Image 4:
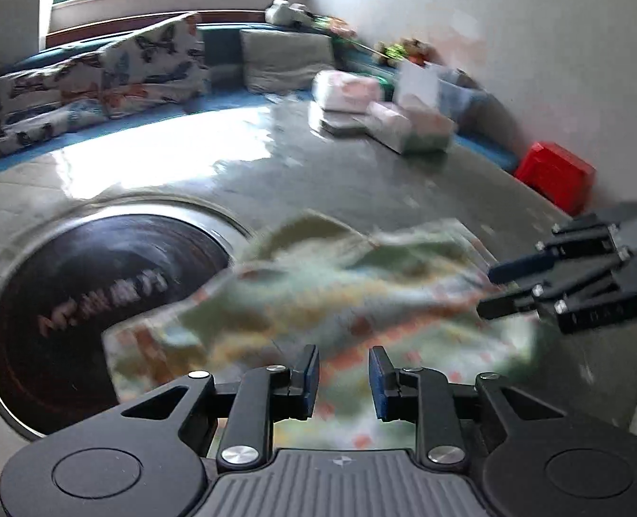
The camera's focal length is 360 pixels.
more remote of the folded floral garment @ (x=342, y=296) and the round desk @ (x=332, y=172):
the round desk
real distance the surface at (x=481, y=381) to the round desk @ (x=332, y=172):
36.7cm
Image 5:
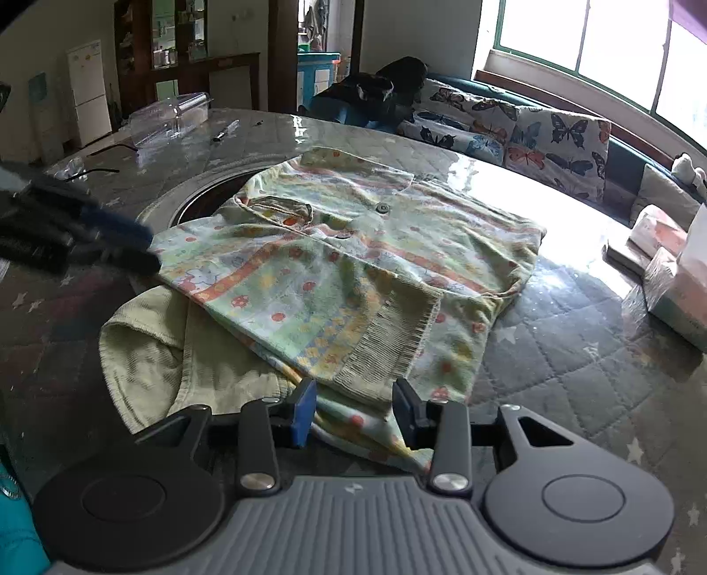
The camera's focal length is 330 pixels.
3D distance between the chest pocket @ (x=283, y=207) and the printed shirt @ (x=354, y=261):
13.0cm
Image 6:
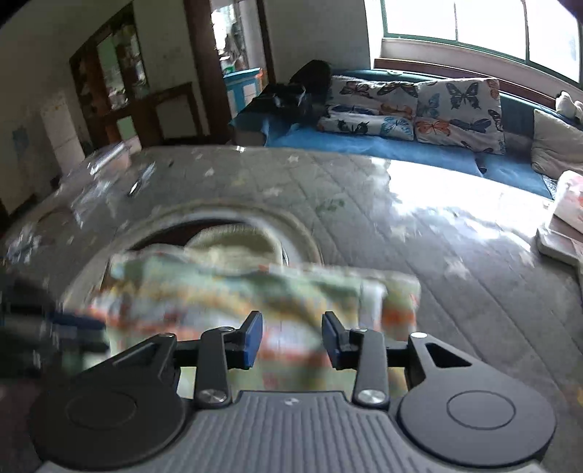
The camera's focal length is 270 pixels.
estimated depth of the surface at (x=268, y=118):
132.3cm
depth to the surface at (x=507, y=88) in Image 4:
152.2cm
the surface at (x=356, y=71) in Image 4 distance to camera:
207.2cm
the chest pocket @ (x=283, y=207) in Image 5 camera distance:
33.1cm
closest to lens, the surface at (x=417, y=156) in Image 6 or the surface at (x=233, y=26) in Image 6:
the surface at (x=417, y=156) in Image 6
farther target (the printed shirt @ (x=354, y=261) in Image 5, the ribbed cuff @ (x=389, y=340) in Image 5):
the printed shirt
